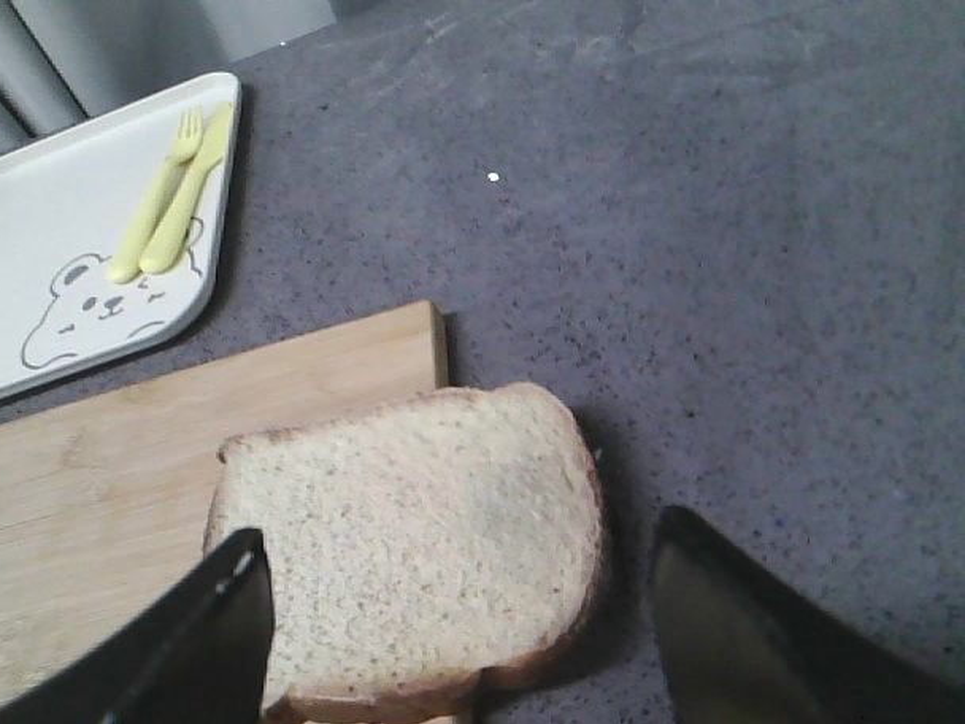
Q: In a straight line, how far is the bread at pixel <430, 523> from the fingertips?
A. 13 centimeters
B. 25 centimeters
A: A
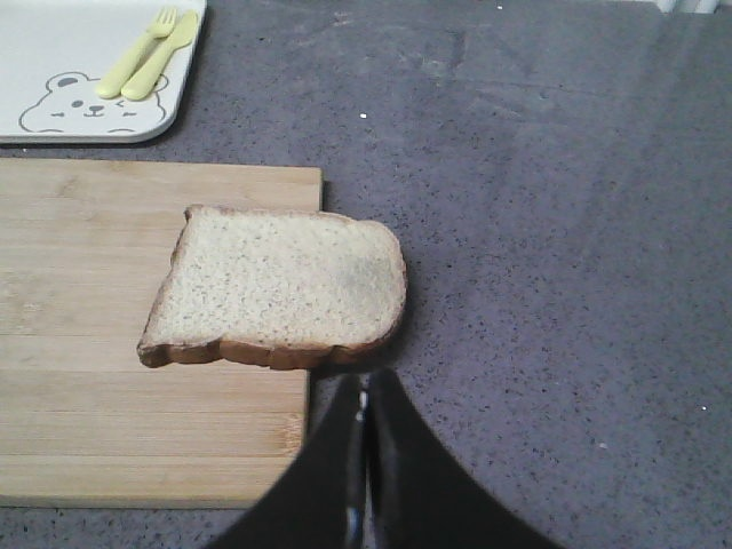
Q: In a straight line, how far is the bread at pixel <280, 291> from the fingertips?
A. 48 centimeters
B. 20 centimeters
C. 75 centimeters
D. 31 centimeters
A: B
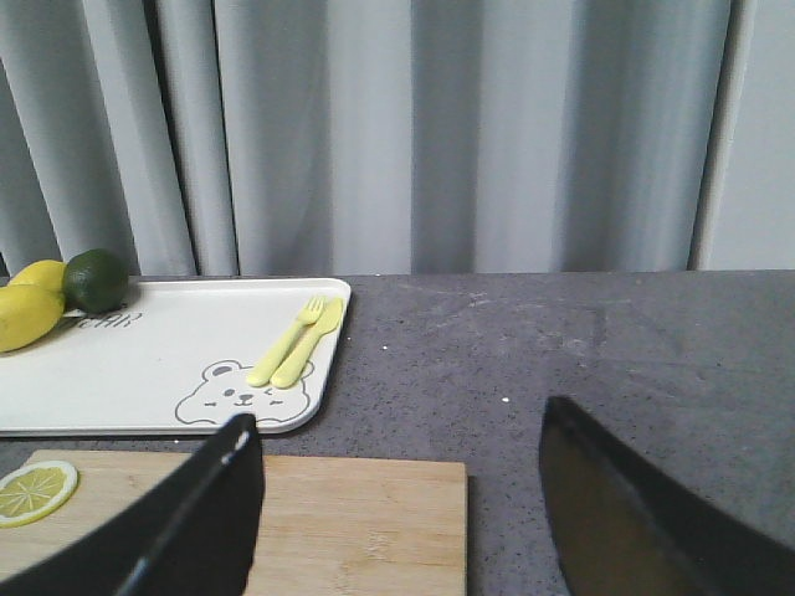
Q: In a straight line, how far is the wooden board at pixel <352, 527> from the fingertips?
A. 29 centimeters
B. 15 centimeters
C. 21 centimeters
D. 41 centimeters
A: A
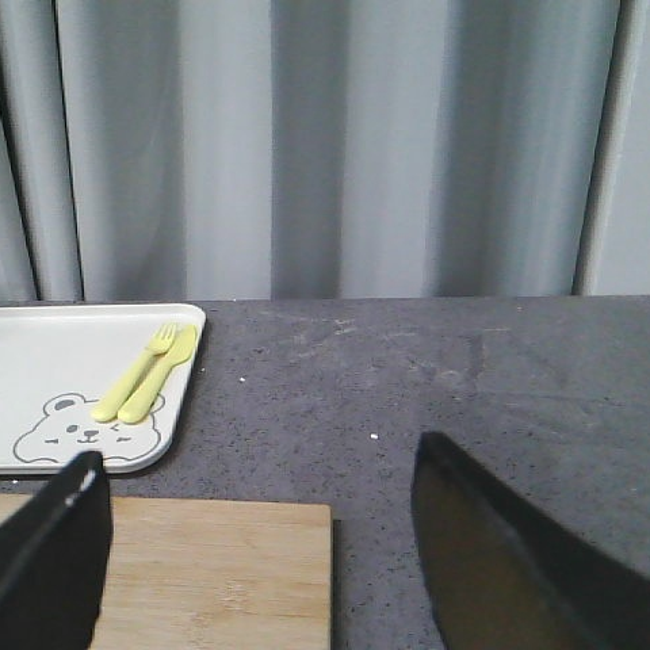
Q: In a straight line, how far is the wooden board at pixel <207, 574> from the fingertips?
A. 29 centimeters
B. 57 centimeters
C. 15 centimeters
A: A
